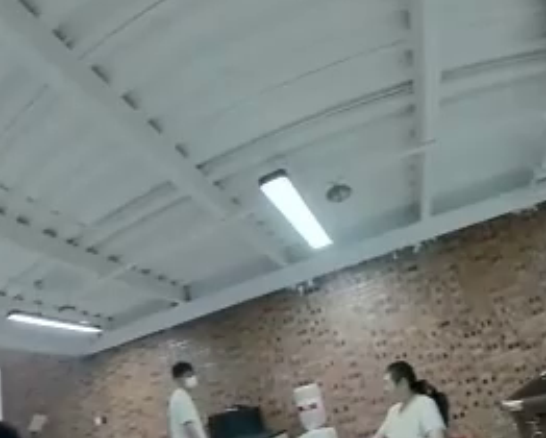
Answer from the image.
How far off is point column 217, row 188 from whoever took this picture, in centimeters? Depth: 330.5 cm.
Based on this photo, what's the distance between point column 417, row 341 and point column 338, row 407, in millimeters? Just about 1337 mm.
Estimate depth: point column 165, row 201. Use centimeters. Point column 165, row 201 sits about 349.7 cm away.
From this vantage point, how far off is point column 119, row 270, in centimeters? 434.7 cm.
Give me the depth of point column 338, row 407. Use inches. Looks like 134.9 in.
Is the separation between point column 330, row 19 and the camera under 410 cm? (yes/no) yes
